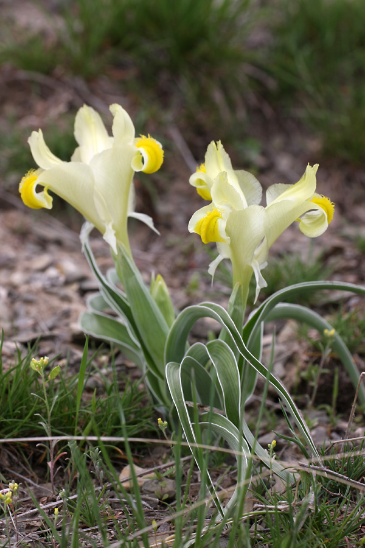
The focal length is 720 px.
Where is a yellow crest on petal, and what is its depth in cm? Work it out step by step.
Location: (31, 192)
Opposite edges: (25, 174), (41, 207)
Apparent size = sqrt((41 - 25)^2 + (207 - 174)^2) = 37 px
Actual size ≈ 1.6 cm
Distance = focal length * actual size / apparent size = 720 * 1.6 / 37 = 31.1 cm
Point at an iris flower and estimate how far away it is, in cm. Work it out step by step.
Location: (249, 217)
Opposite edges: (196, 212), (330, 221)
Apparent size = sqrt((330 - 196)^2 + (221 - 212)^2) = 134 px
Actual size ≈ 5.5 cm
Distance = focal length * actual size / apparent size = 720 * 5.5 / 134 = 29.6 cm
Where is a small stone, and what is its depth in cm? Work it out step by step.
Location: (160, 488)
Opposite edges: (142, 486), (176, 489)
Apparent size = sqrt((176 - 142)^2 + (489 - 486)^2) = 34 px
Actual size ≈ 1.5 cm
Distance = focal length * actual size / apparent size = 720 * 1.5 / 34 = 31.8 cm
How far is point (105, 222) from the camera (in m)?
0.324
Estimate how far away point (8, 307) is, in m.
0.437
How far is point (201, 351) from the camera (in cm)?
31.7
